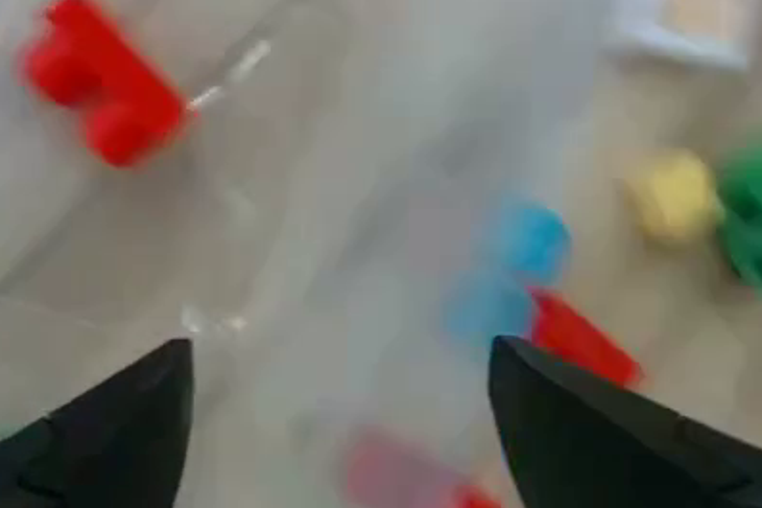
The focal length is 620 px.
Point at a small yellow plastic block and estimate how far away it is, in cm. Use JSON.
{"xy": [680, 211], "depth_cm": 31.5}
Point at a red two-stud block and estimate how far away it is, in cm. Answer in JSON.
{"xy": [87, 71], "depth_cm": 23.1}
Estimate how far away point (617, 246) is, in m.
0.330
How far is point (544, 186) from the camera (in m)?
0.318
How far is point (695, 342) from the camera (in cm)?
34.6
